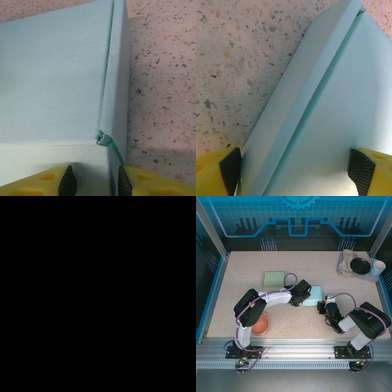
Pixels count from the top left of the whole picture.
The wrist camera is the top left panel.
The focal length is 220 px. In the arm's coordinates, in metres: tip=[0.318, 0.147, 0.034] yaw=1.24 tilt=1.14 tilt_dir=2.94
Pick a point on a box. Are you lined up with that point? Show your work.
Box: at (24, 83)
Spot straight below the gripper: (94, 177)
Error right in the image ~ -0.035 m
Error up in the image ~ 0.050 m
Image right, in the arm's axes = (cos(yaw), sin(yaw)) = (cos(1.24), sin(1.24)) = (0.325, 0.946)
Image up, in the arm's axes = (-sin(yaw), cos(yaw)) = (-0.946, 0.325)
Move = error right * image right + error up * image up = -0.035 * (0.325, 0.946) + 0.050 * (-0.946, 0.325) = (-0.059, -0.017) m
New position = tip + move = (0.318, 0.147) + (-0.059, -0.017) = (0.259, 0.130) m
Length of the move = sqrt((-0.059)**2 + (-0.017)**2) = 0.061 m
Lined up (within 0.02 m)? 0.061 >= 0.02, so no
